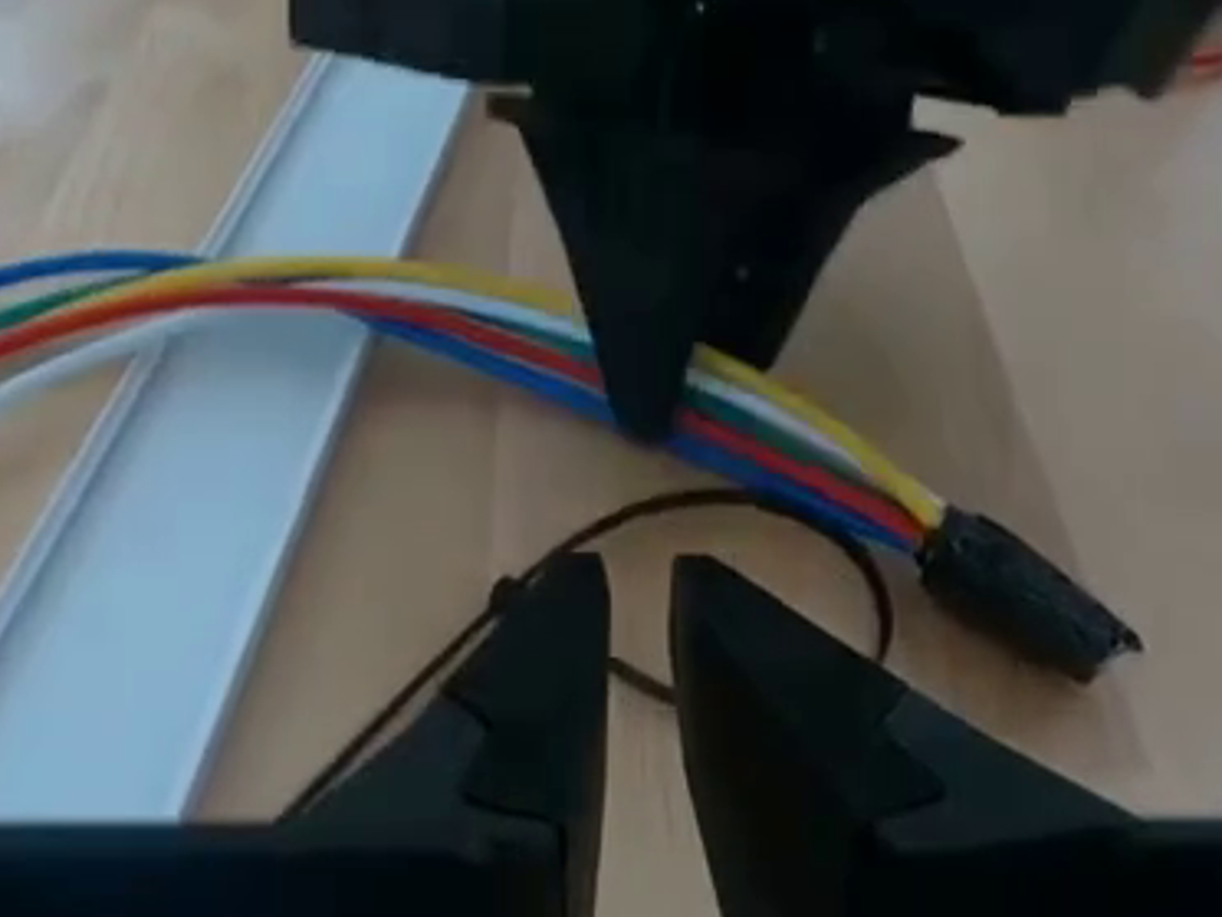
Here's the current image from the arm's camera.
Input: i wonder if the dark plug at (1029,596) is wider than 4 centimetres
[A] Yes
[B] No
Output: [B]
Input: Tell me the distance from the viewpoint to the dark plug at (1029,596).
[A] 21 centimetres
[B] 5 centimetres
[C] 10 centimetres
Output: [A]
